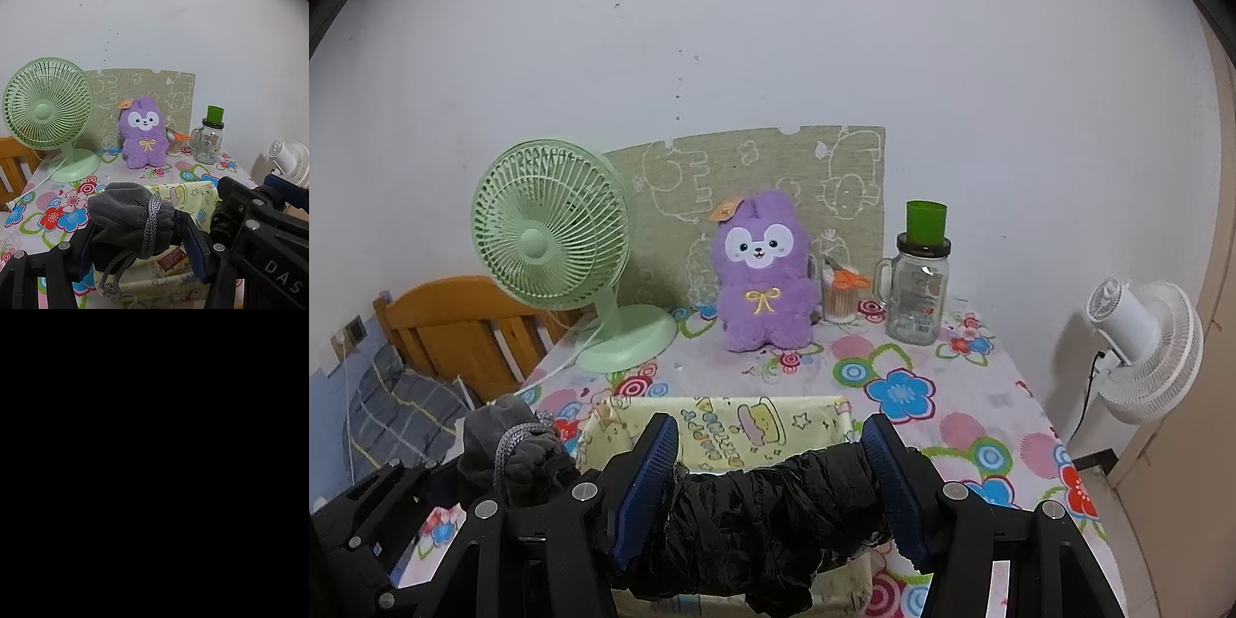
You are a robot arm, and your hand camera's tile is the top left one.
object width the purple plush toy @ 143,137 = 13.7 centimeters.
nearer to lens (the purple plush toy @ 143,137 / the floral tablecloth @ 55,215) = The floral tablecloth.
